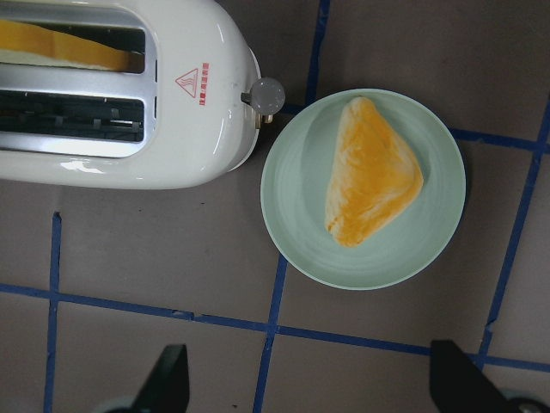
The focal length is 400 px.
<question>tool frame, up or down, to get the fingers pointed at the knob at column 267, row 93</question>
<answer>For pointing at the knob at column 267, row 93, the required vertical shift in the gripper's frame is up.</answer>
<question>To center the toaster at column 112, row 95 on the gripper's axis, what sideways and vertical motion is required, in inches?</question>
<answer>To center the toaster at column 112, row 95 on the tool axis, the gripper moves 4.6 inches left and 4.6 inches up.</answer>
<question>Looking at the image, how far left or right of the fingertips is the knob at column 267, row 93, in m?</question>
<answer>Roughly 0.018 metres left.</answer>
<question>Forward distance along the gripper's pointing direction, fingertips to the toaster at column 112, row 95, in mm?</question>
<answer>Approximately 104 millimetres.</answer>
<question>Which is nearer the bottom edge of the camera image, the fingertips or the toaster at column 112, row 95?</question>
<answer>The fingertips are nearer the bottom of the camera image than the toaster at column 112, row 95.</answer>
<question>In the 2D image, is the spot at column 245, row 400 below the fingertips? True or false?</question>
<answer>True.</answer>
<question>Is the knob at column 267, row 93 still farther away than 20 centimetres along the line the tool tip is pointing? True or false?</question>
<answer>false</answer>
